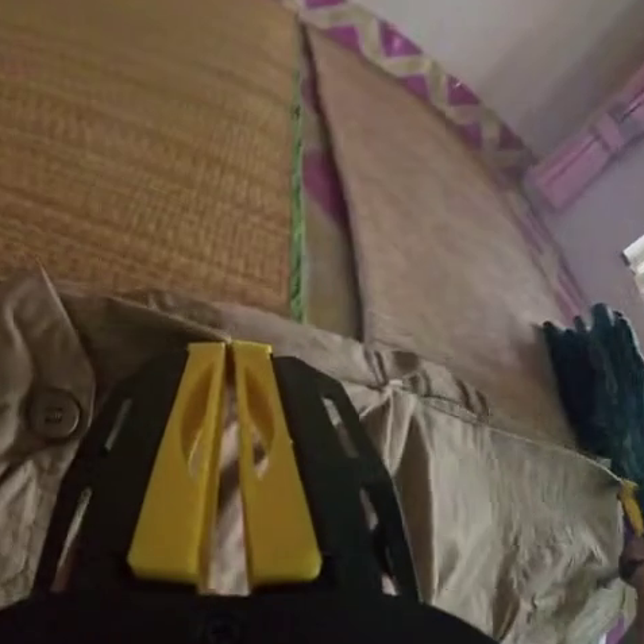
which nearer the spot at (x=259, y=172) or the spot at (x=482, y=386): The spot at (x=259, y=172)
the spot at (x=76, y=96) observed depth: 33.3 cm
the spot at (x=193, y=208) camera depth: 34.7 cm
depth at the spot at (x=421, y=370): 41.2 cm
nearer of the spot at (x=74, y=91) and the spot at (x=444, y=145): The spot at (x=74, y=91)
